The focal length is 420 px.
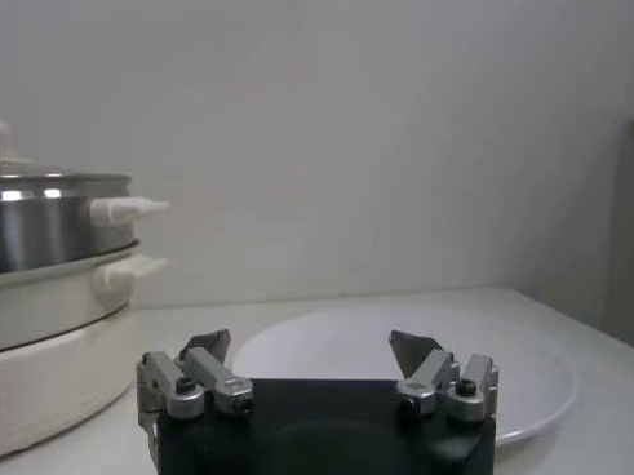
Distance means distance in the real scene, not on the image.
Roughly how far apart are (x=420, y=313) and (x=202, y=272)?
37.0 cm

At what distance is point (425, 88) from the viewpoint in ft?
2.305

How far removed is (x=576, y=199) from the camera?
2.501 feet

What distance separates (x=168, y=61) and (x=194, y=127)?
10.9 cm

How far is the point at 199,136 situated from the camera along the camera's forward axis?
0.685 m

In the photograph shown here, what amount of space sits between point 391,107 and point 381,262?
0.857 ft

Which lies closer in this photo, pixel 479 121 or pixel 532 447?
pixel 532 447

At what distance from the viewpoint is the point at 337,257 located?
74.0cm

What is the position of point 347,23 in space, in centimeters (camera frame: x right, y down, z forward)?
(4.8, -33.8, 67.3)

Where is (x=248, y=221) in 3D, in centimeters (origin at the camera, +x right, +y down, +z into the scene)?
(-11.8, -2.8, 71.6)

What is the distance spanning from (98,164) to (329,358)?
501 millimetres

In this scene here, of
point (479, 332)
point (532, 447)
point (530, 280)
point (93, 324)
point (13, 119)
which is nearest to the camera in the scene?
point (532, 447)

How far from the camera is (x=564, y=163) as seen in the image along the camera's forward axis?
29.45 inches

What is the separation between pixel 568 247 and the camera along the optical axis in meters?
0.777

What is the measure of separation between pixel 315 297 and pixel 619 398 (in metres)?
0.453

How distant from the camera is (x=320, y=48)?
67.6 cm

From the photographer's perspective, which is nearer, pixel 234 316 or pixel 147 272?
pixel 147 272

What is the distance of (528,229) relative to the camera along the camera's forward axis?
30.09 inches

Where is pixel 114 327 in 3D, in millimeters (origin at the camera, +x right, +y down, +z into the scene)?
(-199, 88, 401)

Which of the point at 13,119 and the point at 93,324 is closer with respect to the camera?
the point at 93,324

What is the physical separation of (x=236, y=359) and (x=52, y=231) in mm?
207

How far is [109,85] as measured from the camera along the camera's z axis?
2.164 ft

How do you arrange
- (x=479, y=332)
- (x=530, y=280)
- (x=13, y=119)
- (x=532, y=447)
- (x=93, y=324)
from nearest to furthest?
(x=532, y=447) < (x=93, y=324) < (x=479, y=332) < (x=13, y=119) < (x=530, y=280)
